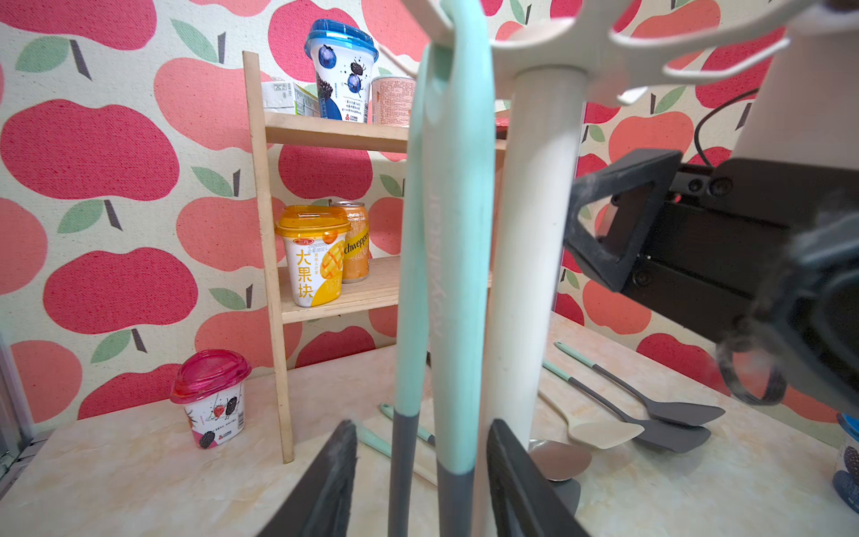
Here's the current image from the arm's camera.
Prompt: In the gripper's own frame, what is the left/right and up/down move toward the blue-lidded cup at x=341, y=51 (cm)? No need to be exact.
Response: It's 10 cm left and 14 cm up.

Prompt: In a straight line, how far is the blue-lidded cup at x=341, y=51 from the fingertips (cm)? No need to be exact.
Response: Looks like 42 cm.

